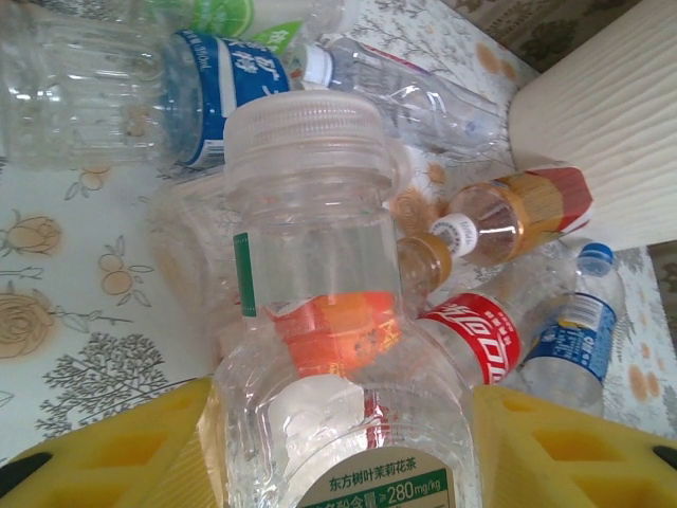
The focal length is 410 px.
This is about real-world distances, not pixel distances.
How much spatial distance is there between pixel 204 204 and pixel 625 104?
354 millimetres

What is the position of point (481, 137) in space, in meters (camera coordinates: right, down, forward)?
(0.113, -0.095, 0.333)

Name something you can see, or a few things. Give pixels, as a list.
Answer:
- clear green-labelled bottle [312,254]

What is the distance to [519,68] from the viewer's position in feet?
1.697

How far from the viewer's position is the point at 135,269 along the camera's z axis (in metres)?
0.200

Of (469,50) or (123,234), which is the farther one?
(469,50)

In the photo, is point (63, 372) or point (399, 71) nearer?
point (63, 372)

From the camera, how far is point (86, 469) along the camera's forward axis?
2.38 inches

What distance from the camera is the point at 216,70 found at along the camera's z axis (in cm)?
18.1

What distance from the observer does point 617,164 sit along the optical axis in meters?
0.362

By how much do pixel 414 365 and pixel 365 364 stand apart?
1.1cm

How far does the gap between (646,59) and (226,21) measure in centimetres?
33.6

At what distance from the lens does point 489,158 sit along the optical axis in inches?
16.33

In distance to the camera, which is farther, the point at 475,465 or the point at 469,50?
the point at 469,50

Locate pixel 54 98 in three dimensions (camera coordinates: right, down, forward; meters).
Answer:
(-0.141, -0.076, 0.200)

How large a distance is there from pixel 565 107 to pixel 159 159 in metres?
0.371

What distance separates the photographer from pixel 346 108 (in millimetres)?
89

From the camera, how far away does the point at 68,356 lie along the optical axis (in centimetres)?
17.5
